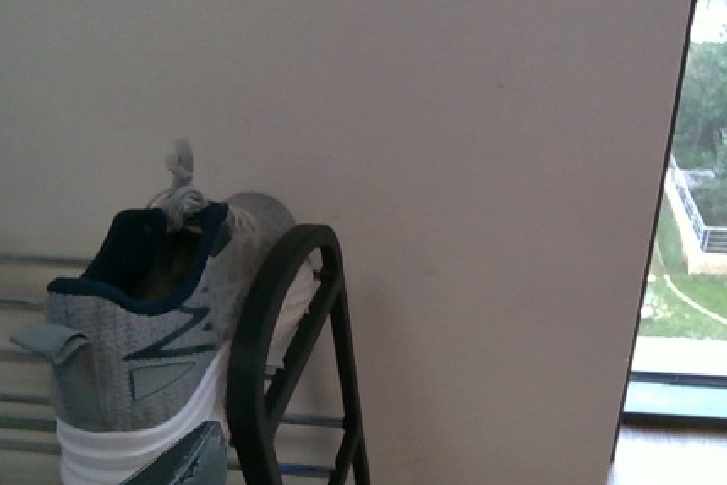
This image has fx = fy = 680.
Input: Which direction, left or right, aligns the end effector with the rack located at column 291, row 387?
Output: left
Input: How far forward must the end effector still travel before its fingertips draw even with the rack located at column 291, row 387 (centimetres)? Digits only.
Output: 23.8
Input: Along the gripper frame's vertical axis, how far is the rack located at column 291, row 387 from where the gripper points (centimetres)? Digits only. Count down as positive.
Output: 17.4
